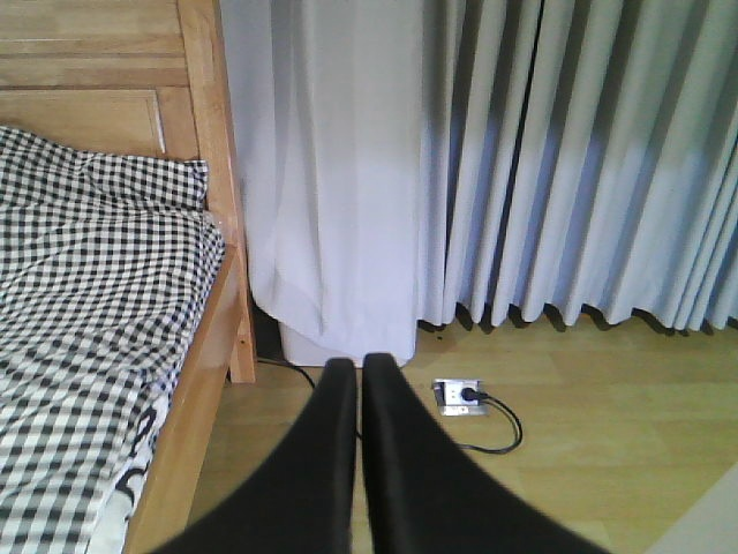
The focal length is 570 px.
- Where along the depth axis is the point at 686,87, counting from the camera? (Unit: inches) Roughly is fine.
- Somewhere near 50 in.
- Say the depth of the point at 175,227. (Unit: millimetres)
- Estimated at 1013 mm.
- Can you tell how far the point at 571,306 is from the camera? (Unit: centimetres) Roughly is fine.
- Close to 158 cm.
